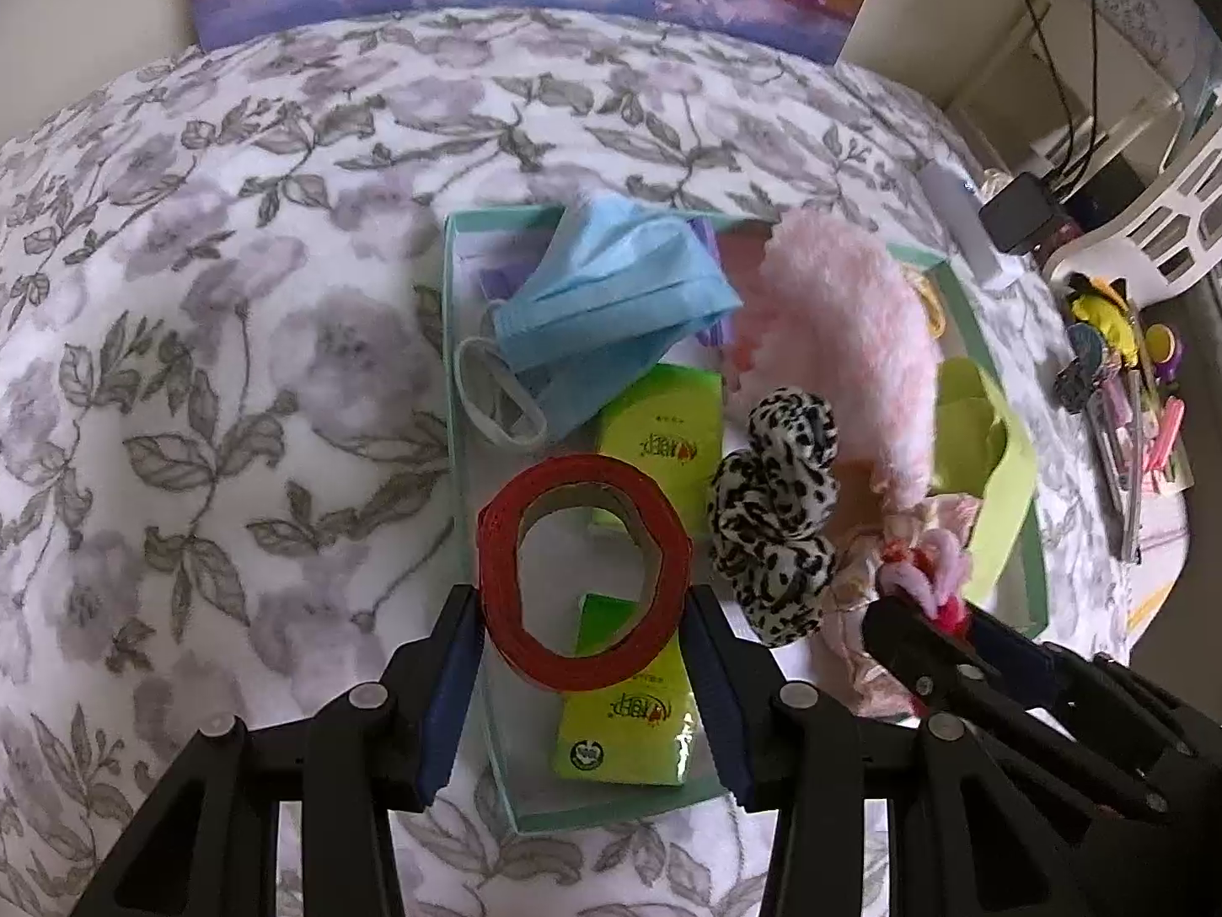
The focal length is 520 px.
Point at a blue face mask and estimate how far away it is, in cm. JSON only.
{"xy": [613, 301], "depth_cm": 15.9}
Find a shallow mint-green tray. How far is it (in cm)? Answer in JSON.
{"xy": [622, 815], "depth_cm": 14.2}
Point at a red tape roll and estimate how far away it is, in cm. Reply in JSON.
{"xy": [580, 478], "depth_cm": 12.6}
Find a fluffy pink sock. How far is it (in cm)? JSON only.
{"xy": [849, 309], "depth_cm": 16.8}
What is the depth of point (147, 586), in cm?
15.9
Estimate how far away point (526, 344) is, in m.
0.164
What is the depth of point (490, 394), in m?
0.189
